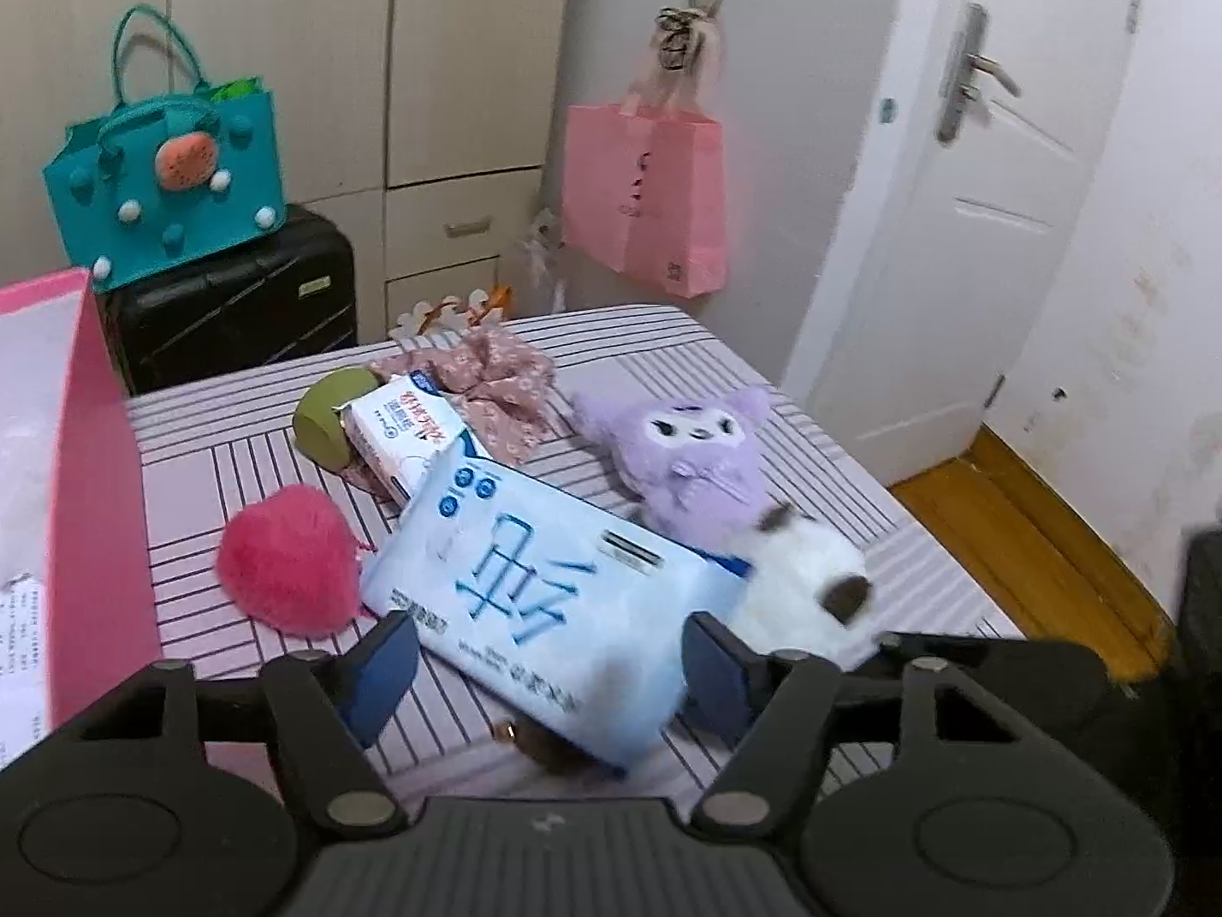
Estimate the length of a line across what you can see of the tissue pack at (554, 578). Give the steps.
Actual span ≈ 7.4 cm
Endpoints: (490, 693), (596, 505)
Apparent span = √((596 − 490)² + (693 − 505)²) = 216 px
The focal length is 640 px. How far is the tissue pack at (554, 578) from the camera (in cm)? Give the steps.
Distance from the camera = focal length × actual span ÷ apparent span = 640 × 7.4 ÷ 216 = 21.9 cm
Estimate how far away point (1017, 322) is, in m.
1.125
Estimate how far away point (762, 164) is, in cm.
74.1
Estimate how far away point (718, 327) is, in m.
0.915
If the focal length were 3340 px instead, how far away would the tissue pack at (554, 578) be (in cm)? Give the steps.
Distance from the camera = focal length × actual span ÷ apparent span = 3340 × 7.4 ÷ 216 = 114.4 cm
